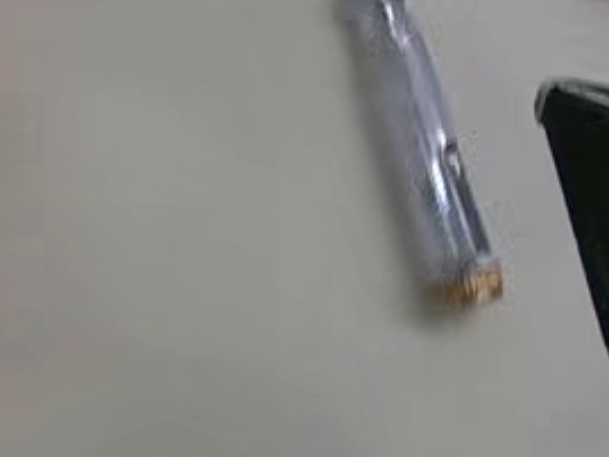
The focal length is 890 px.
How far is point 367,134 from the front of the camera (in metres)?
0.166

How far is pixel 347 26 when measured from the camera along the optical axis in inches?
6.75

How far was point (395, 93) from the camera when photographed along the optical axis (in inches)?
6.66

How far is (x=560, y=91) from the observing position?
0.099 m

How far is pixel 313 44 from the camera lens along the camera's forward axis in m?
0.170

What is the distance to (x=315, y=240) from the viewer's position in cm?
15.9

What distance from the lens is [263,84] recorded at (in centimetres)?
16.6

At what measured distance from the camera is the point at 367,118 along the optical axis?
16.7 cm

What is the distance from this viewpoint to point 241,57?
16.6 centimetres
